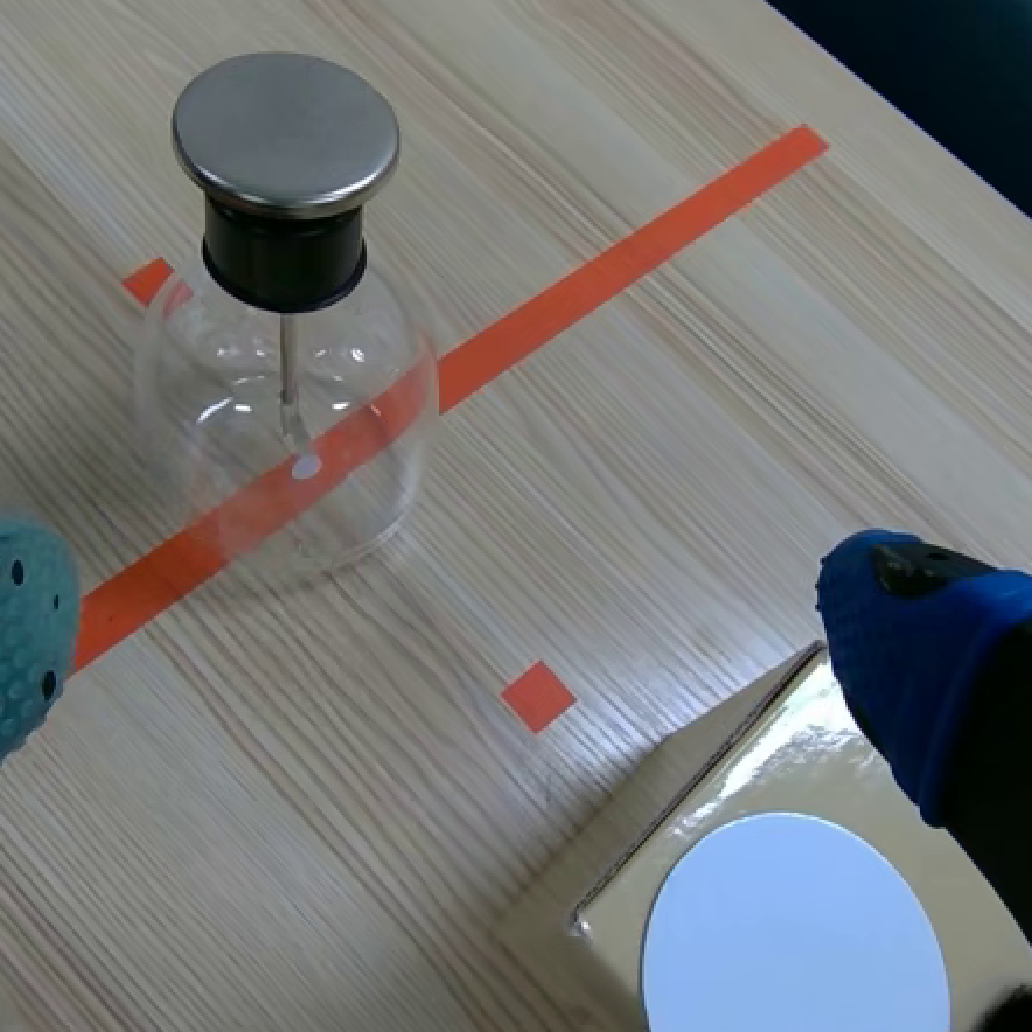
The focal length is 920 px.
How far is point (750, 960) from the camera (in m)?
0.193
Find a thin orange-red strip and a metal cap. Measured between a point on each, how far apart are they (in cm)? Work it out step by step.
Thin orange-red strip: at (162, 575), depth ~ 30.8 cm
Metal cap: at (288, 136), depth ~ 19.8 cm
Difference across the image ~ 12.4 cm
Depth difference = 30.8 - 19.8 = 11.0 cm
Straight-line distance = sqrt(difference across the image**2 + depth difference**2) = sqrt(12.4**2 + 11.0**2) = 16.6 cm
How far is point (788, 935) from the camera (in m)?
0.197
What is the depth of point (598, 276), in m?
0.405
